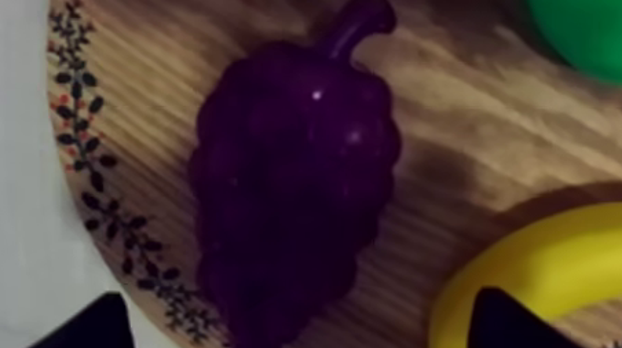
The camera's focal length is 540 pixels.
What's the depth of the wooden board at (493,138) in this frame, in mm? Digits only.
182
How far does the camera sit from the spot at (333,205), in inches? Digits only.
6
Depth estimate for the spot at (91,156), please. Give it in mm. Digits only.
199
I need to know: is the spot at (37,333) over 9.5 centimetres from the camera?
yes
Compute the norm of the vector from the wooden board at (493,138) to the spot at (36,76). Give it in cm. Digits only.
19
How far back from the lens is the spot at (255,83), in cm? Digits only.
15
